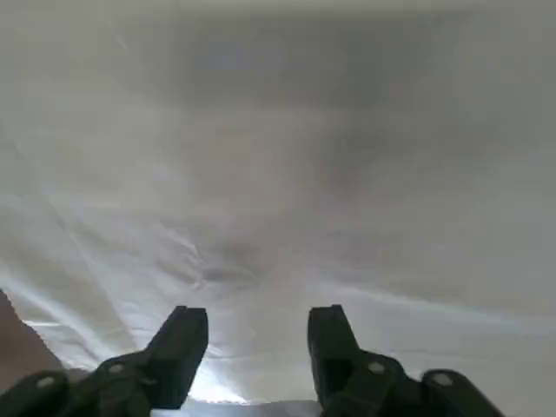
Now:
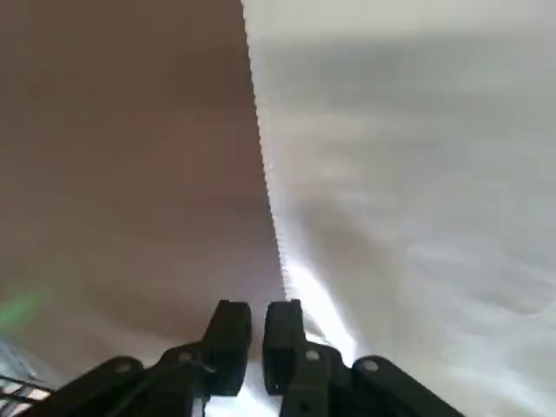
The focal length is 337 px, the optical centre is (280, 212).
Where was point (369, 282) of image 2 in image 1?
[51, 261]
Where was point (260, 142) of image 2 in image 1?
out of view
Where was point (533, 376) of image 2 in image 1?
[237, 337]
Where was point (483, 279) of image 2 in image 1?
[139, 246]
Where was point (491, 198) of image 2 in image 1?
[90, 159]
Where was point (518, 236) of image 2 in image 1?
[137, 198]
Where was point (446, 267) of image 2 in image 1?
[102, 237]
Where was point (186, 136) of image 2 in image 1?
out of view
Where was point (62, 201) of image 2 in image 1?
out of view
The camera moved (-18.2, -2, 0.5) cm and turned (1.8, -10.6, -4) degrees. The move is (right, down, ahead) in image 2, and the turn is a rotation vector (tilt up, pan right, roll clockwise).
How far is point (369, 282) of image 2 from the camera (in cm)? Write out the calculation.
In image 1: (51, 261)
Lens distortion: small
Corrected for the turn = (51, 261) rotated by (-1.8, 10.6, 4) degrees = (129, 254)
Parallax in x = 129 - 369 = -240 px
Pixels from centre = 129 - 280 = -151 px
Depth = (focal length × move right - pixels from centre × move ahead) / parallax = (337 × (-18.2) - (-151) × 0.5) / (-240) = (-6133.4 - (-75.5)) / (-240) = -6057.9 / (-240) = 25.2 cm
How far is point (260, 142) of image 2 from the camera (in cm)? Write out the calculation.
In image 1: out of view, so can't triangulate
Estimated depth ≈ 21.3 cm
